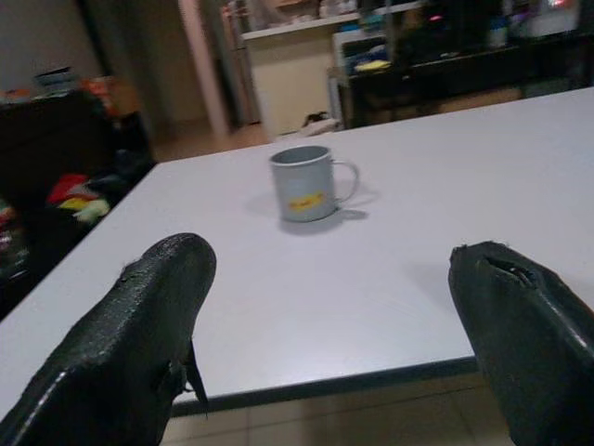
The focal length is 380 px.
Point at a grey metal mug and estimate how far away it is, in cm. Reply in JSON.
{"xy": [302, 169], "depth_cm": 41.7}
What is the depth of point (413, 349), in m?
0.257
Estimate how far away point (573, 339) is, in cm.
6.2
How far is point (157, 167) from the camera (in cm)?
83.9
